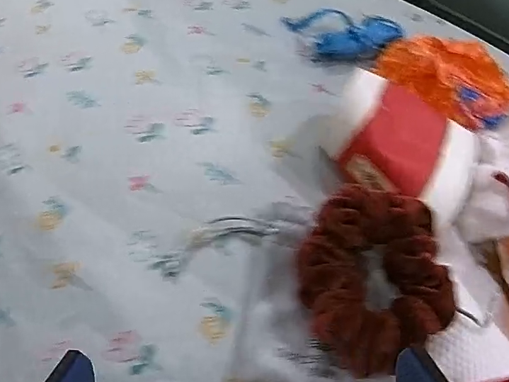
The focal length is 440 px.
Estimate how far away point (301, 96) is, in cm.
27.2
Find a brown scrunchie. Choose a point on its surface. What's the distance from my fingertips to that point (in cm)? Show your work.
Where the fingertips would meet: pixel (241, 343), depth ≈ 13.1 cm
Brown scrunchie: pixel (359, 219), depth ≈ 19.5 cm
Forward = object depth - fingertip depth = 19.5 - 13.1 = 6.4 cm
Right of the fingertips ≈ 5.4 cm
Down from the fingertips ≈ -4.0 cm
Total distance = √(forward² + right² + down²) = √(6.4² + 5.4² + (-4.0)²) = 9.3 cm
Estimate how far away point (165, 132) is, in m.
0.242
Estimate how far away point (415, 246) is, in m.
0.190
